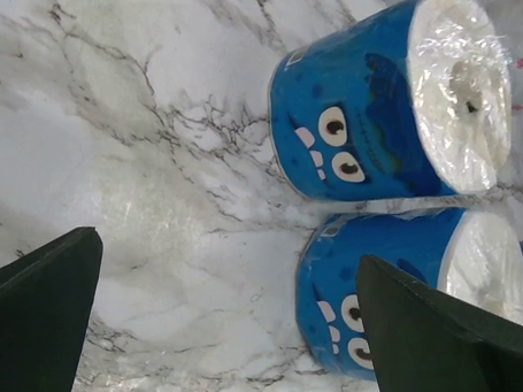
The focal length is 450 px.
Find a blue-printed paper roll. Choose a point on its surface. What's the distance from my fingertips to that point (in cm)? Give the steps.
Where the fingertips would meet: at (221, 266), depth ≈ 14.9 cm
Blue-printed paper roll: at (392, 107), depth ≈ 21.5 cm
Forward = object depth - fingertip depth = 21.5 - 14.9 = 6.6 cm
Right of the fingertips ≈ 7.9 cm
Down from the fingertips ≈ -6.8 cm
Straight-line distance = √(forward² + right² + down²) = √(6.6² + 7.9² + (-6.8)²) = 12.3 cm
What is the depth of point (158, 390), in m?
0.23
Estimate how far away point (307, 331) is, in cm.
29.1
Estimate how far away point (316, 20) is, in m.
0.32
